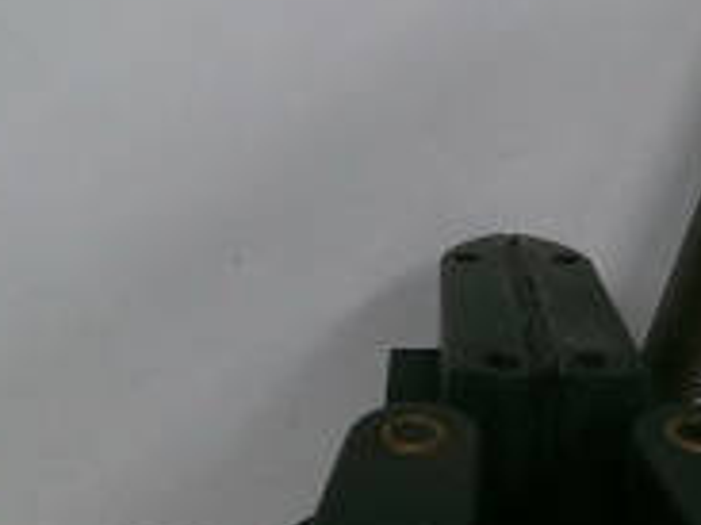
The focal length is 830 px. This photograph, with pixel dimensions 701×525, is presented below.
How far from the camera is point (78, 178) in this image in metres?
0.127

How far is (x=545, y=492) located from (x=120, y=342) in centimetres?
6.6

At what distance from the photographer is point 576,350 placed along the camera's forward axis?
0.252ft

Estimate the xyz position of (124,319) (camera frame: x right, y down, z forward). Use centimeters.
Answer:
(-3.1, 0.8, 11.9)

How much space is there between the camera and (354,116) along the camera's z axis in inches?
4.84

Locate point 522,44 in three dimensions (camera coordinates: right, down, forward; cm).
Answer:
(2.6, -3.2, 12.2)

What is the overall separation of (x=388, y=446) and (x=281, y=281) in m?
0.052

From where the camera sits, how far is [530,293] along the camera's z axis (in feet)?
0.292

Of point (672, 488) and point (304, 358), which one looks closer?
point (672, 488)

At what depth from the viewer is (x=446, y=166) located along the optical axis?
11.8 cm

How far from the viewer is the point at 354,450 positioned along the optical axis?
0.068m

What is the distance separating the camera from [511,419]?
0.076 meters

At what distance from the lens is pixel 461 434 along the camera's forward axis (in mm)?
68

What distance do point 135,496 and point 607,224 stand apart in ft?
0.239

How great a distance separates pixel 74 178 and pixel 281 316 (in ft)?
0.125

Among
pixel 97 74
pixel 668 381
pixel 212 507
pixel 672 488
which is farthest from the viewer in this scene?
pixel 97 74

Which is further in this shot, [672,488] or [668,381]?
[668,381]

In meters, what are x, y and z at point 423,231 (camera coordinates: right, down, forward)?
(0.010, -0.004, 0.116)

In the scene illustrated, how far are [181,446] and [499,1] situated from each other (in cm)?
7.8

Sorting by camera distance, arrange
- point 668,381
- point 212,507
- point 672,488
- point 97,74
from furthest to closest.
point 97,74 → point 212,507 → point 668,381 → point 672,488

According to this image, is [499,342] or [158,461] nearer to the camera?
[499,342]

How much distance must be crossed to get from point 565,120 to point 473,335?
49 millimetres

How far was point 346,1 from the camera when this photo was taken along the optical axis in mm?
129
